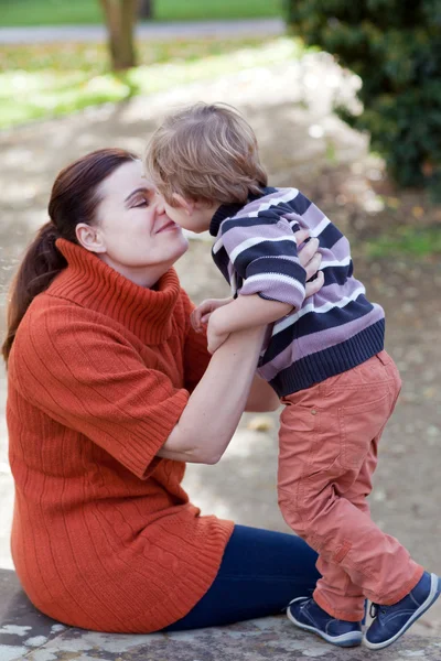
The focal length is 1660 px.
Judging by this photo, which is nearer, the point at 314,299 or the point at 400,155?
the point at 314,299

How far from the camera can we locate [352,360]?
4.25 meters

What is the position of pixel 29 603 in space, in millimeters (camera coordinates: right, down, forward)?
(-556, 794, 4818)

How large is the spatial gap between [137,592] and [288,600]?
0.59m

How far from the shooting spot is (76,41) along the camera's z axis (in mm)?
36159

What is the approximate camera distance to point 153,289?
480cm

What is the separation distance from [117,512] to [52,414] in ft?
1.24

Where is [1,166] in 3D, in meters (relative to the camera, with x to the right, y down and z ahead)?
(-2.15, -1.61, 16.28)

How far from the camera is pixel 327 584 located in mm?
4513

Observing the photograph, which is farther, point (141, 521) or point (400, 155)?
point (400, 155)

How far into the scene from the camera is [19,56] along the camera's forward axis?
31.6m

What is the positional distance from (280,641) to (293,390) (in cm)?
75

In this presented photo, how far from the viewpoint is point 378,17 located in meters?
13.4

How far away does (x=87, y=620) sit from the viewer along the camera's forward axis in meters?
4.51

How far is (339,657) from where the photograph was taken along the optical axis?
14.4 ft

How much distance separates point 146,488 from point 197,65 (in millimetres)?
23539

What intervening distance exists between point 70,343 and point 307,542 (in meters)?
0.91

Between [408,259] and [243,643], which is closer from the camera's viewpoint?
[243,643]

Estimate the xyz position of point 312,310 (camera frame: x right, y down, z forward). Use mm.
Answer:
(232, -51, 4170)

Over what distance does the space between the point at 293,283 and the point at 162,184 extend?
1.71ft

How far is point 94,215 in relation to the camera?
4558mm
